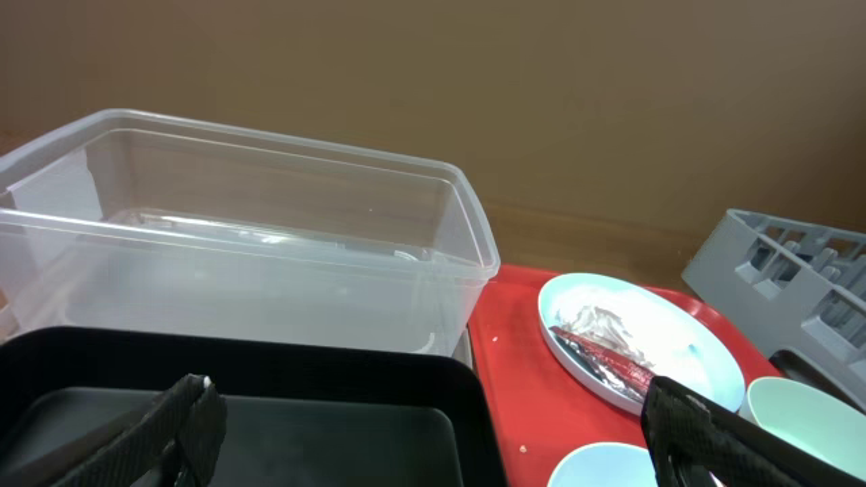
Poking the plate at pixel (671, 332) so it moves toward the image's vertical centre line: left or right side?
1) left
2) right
2
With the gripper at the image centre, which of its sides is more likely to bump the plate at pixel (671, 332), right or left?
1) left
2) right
2
